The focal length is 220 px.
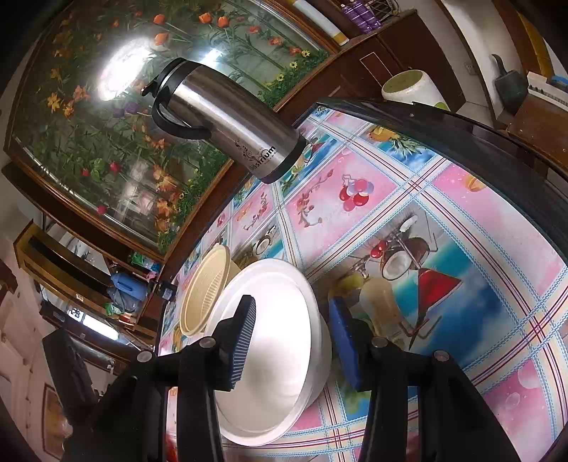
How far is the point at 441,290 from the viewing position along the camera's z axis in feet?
0.365

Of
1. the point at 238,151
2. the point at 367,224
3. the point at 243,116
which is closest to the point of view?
the point at 367,224

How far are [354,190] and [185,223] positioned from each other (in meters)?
1.330

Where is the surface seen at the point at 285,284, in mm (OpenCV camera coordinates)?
(-3, 32, 171)

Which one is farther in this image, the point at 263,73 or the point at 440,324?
the point at 263,73

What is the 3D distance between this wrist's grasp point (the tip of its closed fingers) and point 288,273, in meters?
0.031

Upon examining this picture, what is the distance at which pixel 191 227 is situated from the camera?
1335 millimetres

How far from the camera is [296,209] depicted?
29.3 cm

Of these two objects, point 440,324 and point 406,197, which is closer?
point 440,324

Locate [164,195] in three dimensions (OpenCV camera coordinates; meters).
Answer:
(-0.805, -0.316, 1.221)

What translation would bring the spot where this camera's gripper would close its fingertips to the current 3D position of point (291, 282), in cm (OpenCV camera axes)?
(0.1, -0.9, 2.8)

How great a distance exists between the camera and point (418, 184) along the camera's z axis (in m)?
0.158

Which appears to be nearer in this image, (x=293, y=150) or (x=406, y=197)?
(x=406, y=197)

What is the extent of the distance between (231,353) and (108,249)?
190.5 centimetres

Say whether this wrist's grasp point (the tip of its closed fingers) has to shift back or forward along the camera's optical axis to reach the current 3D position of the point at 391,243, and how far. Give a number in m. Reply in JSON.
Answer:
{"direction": "forward", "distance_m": 0.029}

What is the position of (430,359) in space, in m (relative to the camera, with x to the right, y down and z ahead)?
(0.057, 0.046, 0.065)

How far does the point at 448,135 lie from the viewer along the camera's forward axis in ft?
0.466

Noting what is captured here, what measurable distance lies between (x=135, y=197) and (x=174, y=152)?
1.431 feet

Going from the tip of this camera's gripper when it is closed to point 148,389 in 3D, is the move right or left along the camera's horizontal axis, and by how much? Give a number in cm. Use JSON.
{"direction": "left", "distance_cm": 4.9}

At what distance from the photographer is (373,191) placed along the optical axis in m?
0.199

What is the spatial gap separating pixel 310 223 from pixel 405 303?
5.97 inches

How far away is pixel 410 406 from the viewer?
87 mm

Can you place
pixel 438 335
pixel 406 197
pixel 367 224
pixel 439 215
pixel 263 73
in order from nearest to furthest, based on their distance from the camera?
pixel 438 335 < pixel 439 215 < pixel 406 197 < pixel 367 224 < pixel 263 73

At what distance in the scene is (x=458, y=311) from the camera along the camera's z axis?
9.6 cm

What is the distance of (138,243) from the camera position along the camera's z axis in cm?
135.1

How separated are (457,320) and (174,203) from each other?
148.6 cm

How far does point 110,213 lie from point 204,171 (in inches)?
33.11
